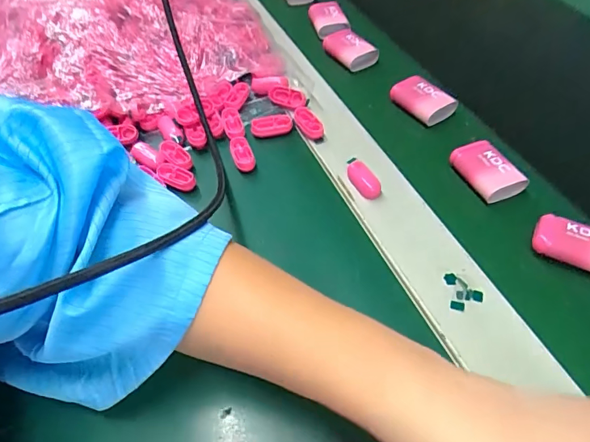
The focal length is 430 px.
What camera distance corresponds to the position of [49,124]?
19.9cm

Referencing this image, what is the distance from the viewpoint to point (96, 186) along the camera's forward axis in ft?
0.669

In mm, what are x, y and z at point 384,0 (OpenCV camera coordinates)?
(127, -316, 672)

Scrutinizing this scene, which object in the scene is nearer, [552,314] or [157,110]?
[552,314]

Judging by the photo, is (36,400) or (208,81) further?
(208,81)

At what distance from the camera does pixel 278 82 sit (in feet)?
1.309

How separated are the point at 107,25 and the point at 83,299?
0.283 metres

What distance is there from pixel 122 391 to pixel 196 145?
0.209 meters

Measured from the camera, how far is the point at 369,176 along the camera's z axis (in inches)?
12.90

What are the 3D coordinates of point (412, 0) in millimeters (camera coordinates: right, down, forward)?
(168, -316, 674)

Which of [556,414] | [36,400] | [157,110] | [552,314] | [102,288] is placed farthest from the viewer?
[157,110]

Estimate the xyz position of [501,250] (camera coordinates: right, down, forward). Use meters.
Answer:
(0.143, 0.022, 0.310)

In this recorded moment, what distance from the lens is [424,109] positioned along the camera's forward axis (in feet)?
1.241

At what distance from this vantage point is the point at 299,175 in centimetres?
34.0

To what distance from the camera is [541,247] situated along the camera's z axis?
292 millimetres

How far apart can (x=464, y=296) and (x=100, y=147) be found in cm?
22.4

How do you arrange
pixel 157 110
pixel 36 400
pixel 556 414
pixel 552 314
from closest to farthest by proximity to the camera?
pixel 556 414 < pixel 36 400 < pixel 552 314 < pixel 157 110

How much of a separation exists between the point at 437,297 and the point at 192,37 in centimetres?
29.2

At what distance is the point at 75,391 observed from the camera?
22.0cm

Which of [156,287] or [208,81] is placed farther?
[208,81]

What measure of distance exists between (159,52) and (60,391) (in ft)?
0.919

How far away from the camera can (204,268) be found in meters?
0.197

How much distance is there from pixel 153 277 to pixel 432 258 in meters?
0.183
